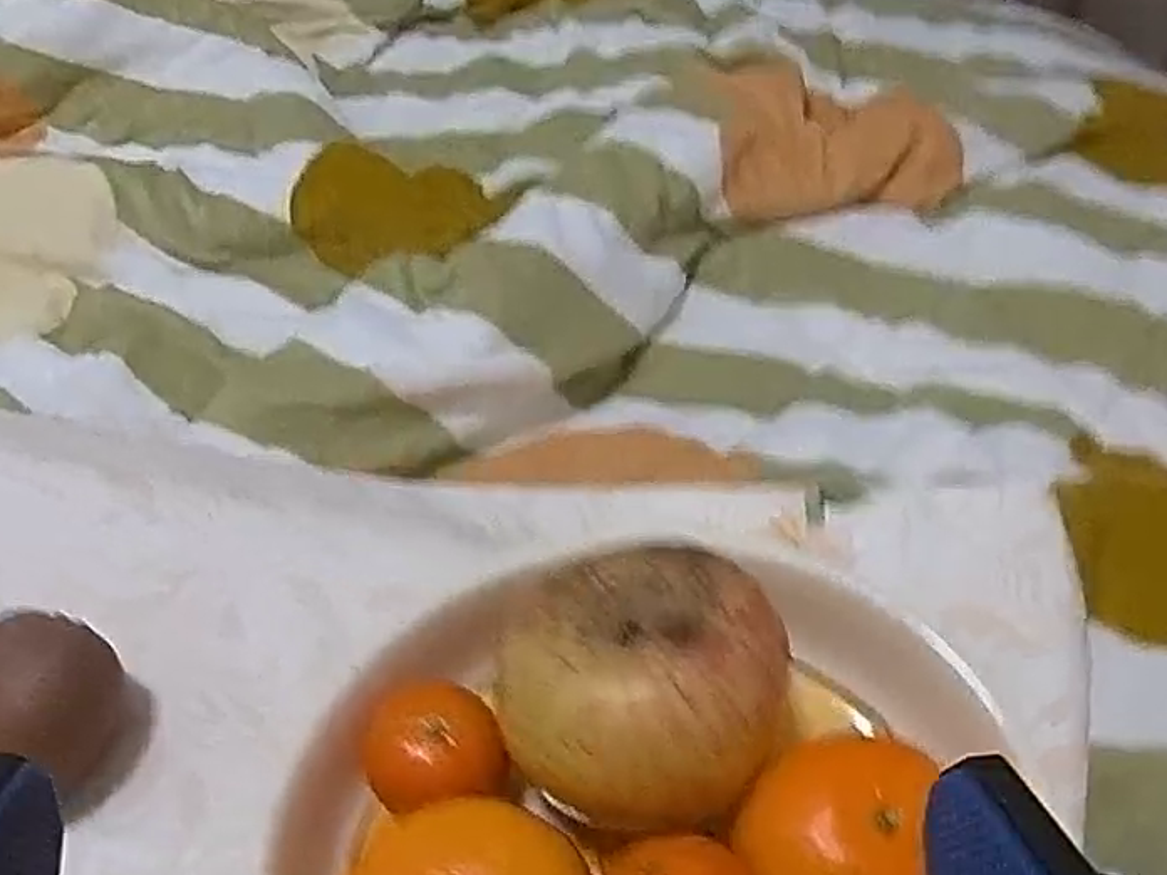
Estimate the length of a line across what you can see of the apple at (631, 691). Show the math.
Real span: about 7.1 cm
Edge pixels: (485, 694), (790, 688)
Apparent span = sqrt((790 - 485)^2 + (694 - 688)^2) = 305 px
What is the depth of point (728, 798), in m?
0.224
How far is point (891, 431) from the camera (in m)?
0.536
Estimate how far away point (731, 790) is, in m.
0.223
